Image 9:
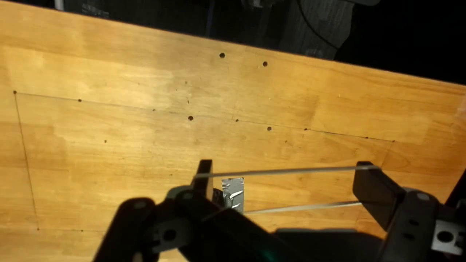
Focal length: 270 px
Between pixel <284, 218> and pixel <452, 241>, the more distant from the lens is pixel <284, 218>.
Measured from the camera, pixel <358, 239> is 9.3 centimetres away.
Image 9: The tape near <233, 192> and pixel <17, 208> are 45.5 centimetres apart.
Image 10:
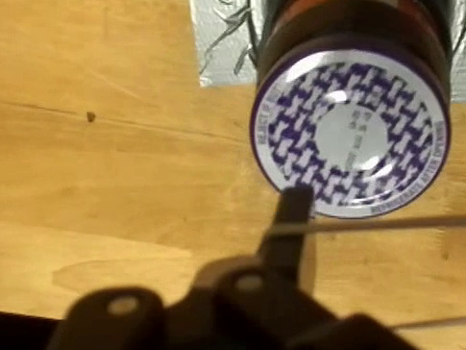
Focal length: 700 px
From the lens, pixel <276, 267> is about 12.7 centimetres away.
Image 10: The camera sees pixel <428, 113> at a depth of 21.4 centimetres.
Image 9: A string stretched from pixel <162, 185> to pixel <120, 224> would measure 49.4 centimetres.
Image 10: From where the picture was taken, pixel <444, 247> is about 40.4 centimetres away.
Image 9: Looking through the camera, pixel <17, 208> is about 56.0 centimetres away.
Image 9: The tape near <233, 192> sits 59.6 centimetres from the camera.
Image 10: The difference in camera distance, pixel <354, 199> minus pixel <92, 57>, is -14.3 centimetres.
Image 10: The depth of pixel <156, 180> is 41.3 centimetres.
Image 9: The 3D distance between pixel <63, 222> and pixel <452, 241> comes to 67.9 centimetres.
